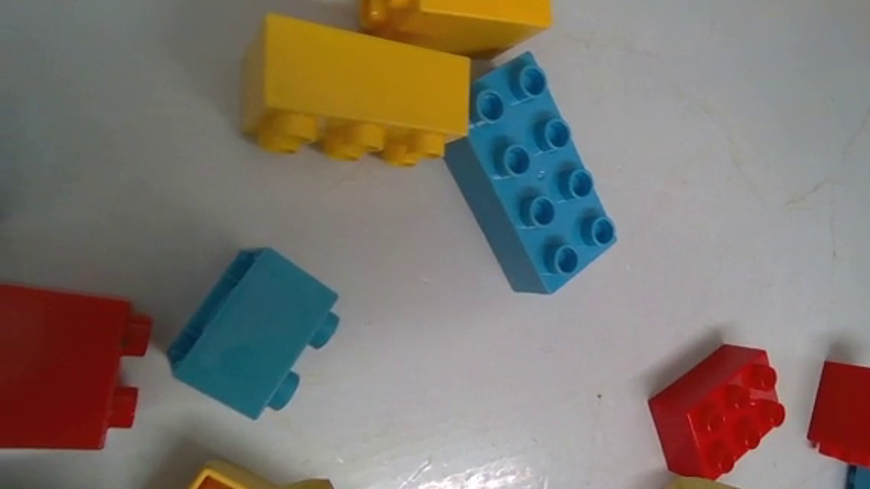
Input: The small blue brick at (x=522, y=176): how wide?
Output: 3.5 centimeters
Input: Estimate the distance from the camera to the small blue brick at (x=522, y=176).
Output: 16.5 centimeters
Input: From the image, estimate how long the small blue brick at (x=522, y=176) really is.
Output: 6.1 centimeters
